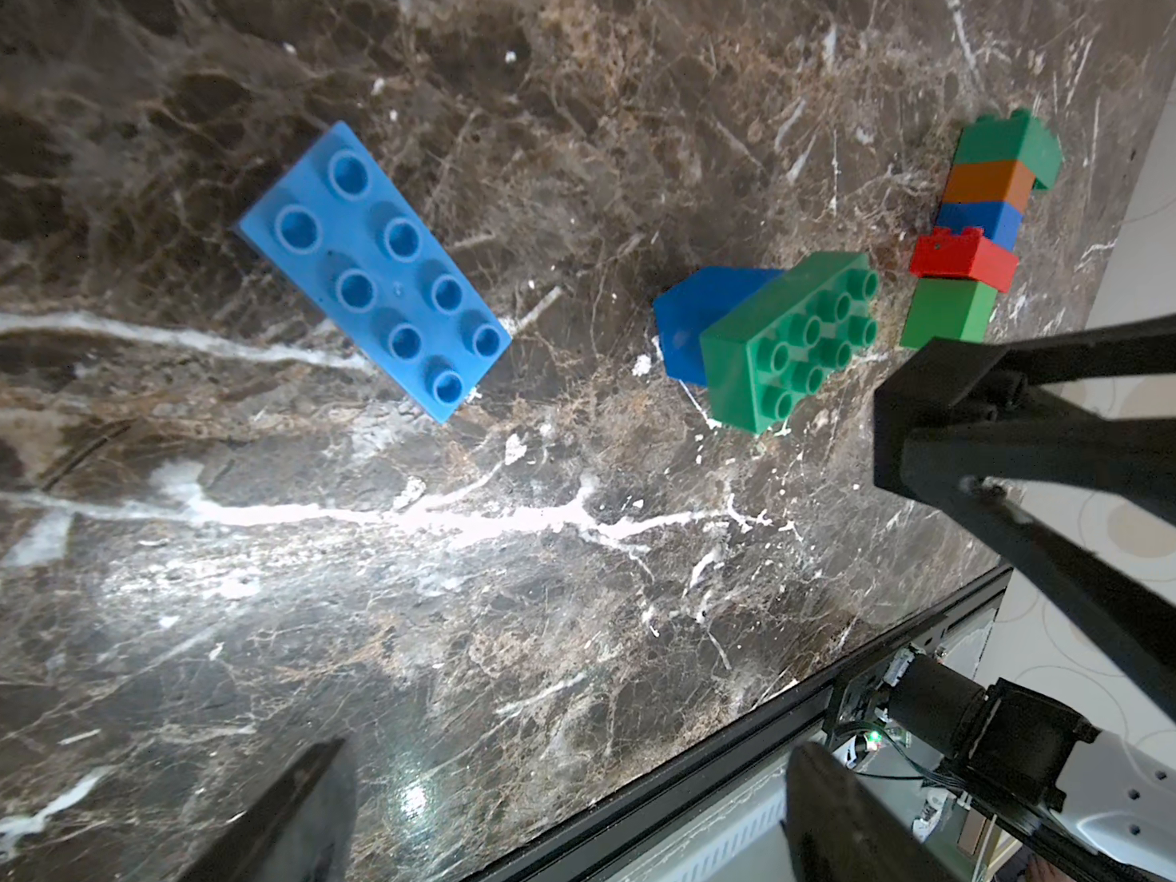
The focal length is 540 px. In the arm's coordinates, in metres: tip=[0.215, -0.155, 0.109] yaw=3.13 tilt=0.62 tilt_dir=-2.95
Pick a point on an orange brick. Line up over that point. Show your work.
Orange brick: pixel (995, 179)
Where the gripper would land: (384, 541)
Error right in the image ~ 0.337 m
Error up in the image ~ 0.117 m
Image right, in the arm's axes = (cos(yaw), sin(yaw)) = (cos(3.13), sin(3.13)) = (-1.000, 0.012)
Image up, in the arm's axes = (-sin(yaw), cos(yaw)) = (-0.012, -1.000)
Move = error right * image right + error up * image up = 0.337 * (-1.000, 0.012) + 0.117 * (-0.012, -1.000) = (-0.338, -0.113) m
Target = tip + move = (0.215, -0.155) + (-0.338, -0.113) = (-0.123, -0.268) m
Distance to move = sqrt((-0.338)**2 + (-0.113)**2) = 0.356 m
Lined up already (within 0.02 m)? 0.356 >= 0.02, so no
